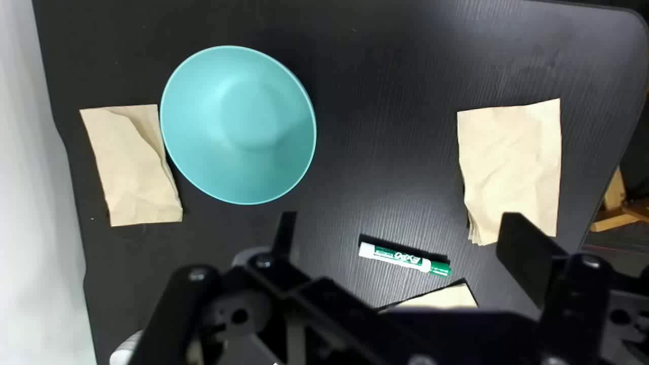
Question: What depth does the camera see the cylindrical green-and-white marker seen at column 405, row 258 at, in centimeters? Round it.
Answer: 49 cm

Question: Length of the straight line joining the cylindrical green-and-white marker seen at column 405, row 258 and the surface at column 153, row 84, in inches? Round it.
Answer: 15 in

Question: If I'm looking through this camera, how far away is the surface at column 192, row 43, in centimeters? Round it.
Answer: 44 cm

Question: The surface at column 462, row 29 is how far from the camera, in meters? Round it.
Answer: 0.39 m

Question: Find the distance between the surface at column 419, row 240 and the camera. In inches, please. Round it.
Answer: 19 in

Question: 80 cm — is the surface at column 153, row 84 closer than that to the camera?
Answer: Yep

